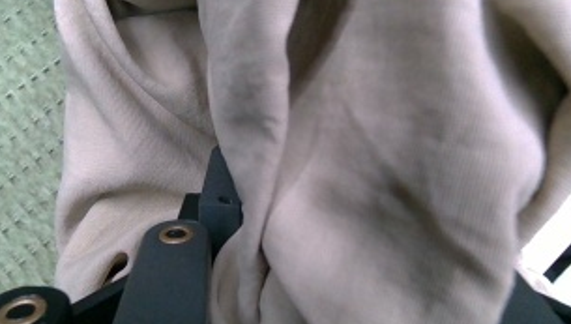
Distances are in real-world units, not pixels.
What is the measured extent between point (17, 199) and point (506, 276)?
29.7 cm

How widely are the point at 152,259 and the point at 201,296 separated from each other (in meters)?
0.014

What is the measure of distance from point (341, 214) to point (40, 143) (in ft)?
0.910

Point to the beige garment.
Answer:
(356,165)

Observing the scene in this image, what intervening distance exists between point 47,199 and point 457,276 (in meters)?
0.281

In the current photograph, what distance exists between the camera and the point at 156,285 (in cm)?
6.5

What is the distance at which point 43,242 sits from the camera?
0.261 m

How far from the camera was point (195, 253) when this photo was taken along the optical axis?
0.242ft

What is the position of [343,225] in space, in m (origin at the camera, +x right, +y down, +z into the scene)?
(0.009, 0.010, 0.064)

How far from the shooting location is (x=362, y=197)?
0.063m

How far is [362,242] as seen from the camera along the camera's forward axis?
63 millimetres

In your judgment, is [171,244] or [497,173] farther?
[171,244]

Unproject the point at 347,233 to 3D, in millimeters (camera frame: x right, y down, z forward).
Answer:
(10, 11, 64)

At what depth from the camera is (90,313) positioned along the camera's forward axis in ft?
0.225

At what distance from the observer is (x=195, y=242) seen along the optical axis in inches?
3.04

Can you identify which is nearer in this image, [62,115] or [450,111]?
[450,111]

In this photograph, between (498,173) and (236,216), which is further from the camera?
(236,216)

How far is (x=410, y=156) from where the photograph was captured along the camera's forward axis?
5.8 centimetres
